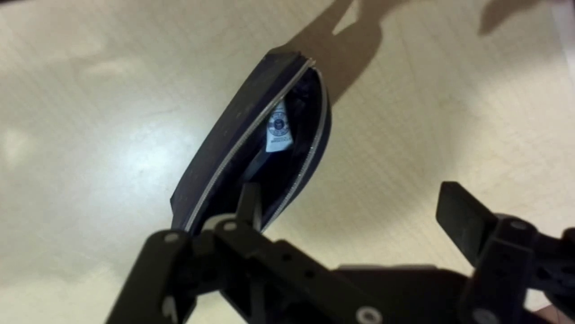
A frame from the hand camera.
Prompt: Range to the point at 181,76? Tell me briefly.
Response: It's roughly 11.3 in from the lens.

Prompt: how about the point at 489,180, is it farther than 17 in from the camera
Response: no

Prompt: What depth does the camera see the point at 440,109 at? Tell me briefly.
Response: Around 12.0 in.

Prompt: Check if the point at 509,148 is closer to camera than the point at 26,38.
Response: no

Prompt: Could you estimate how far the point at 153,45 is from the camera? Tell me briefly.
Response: 10.9 in or so.

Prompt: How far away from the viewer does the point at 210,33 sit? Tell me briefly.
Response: Roughly 10.7 in from the viewpoint.

